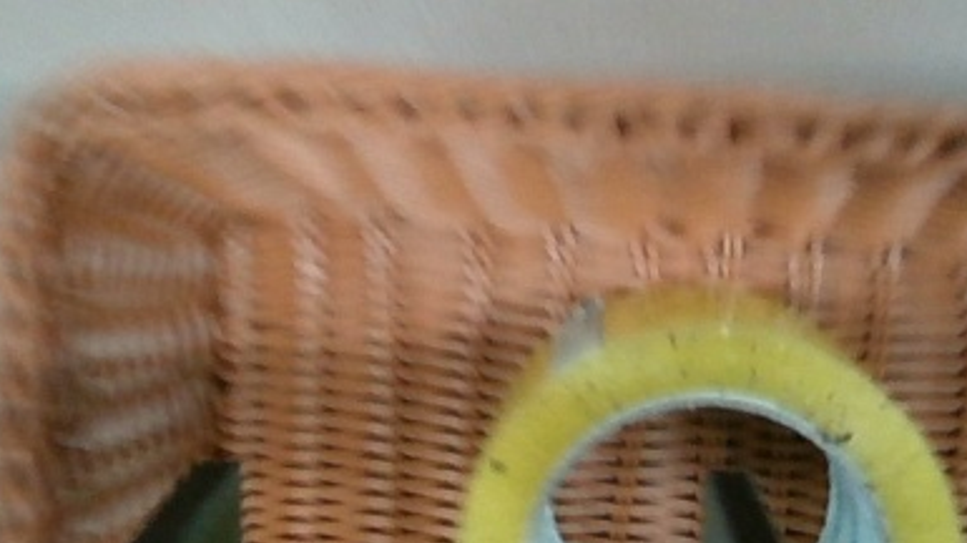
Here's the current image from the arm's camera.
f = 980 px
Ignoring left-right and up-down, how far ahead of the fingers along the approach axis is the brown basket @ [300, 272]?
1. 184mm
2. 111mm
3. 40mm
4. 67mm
2. 111mm

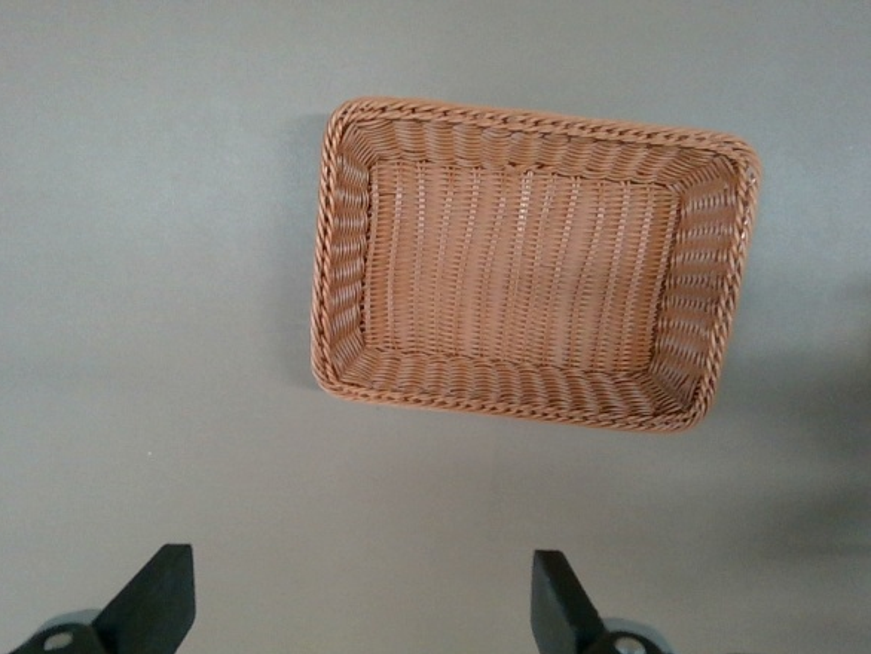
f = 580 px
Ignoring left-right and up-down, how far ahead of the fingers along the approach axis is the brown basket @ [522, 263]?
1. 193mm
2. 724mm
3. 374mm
3. 374mm

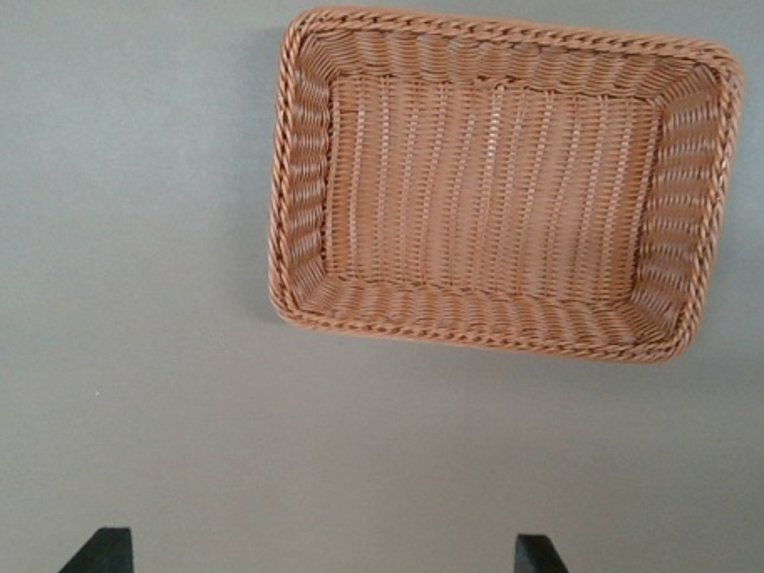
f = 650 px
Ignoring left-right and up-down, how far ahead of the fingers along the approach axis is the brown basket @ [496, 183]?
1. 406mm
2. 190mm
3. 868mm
1. 406mm

